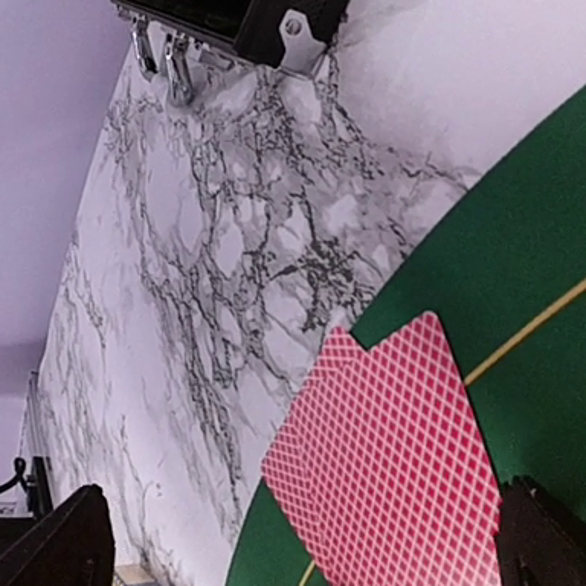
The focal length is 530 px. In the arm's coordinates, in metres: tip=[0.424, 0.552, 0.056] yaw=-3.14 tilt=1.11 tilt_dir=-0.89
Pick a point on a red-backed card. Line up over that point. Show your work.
Red-backed card: pixel (403, 487)
Where the gripper would land: (426, 495)
Error right in the picture ≈ -0.007 m
Error up in the picture ≈ 0.002 m
Picture right, in the arm's axes = (cos(yaw), sin(yaw)) = (cos(-3.14), sin(-3.14)) = (-1.000, -0.002)
Picture up, in the arm's axes = (-sin(yaw), cos(yaw)) = (0.002, -1.000)
Move = error right × picture right + error up × picture up = -0.007 × (-1.000, -0.002) + 0.002 × (0.002, -1.000) = (0.007, -0.002) m
Goal = tip + move = (0.424, 0.552) + (0.007, -0.002) = (0.431, 0.550) m
Distance to move = √(0.007² + (-0.002)²) = 0.007 m
Lined up before moving (within 0.02 m)? 0.007 < 0.02, so yes
